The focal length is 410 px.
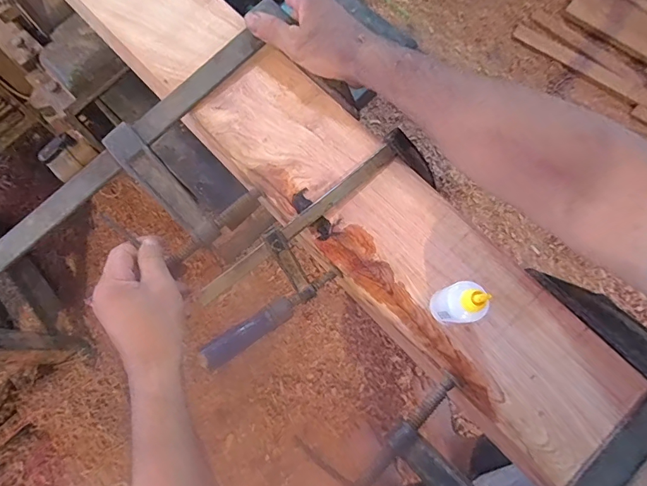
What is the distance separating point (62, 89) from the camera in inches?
24.95

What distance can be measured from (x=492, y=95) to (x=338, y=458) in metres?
1.23

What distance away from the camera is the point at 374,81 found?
395mm

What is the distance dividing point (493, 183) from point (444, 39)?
161.5 cm

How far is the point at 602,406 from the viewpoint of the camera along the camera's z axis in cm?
36.4

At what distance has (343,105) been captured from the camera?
0.43 meters

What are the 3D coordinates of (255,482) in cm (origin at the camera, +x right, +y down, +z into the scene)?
(-21.5, 74.5, 125.6)

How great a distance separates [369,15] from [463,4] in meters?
1.20

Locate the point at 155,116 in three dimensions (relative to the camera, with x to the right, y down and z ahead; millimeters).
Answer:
(-181, -136, 425)

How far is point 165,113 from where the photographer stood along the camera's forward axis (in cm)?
42.6

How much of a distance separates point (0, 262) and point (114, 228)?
3.570 feet

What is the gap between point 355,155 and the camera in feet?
1.37

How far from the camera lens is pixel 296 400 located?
4.331 feet

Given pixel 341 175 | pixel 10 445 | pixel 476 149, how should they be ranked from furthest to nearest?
pixel 10 445, pixel 341 175, pixel 476 149

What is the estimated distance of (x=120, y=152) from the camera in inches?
16.06

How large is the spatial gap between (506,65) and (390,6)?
532 mm

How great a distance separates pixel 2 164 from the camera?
1.37 m

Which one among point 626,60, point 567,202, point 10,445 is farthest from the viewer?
point 626,60

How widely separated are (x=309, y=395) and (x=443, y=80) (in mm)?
1165

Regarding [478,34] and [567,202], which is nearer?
[567,202]

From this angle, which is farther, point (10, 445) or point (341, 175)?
point (10, 445)

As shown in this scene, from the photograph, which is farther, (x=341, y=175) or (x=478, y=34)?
(x=478, y=34)

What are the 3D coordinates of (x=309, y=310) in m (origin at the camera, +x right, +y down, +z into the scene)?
(-0.050, 0.230, 1.395)
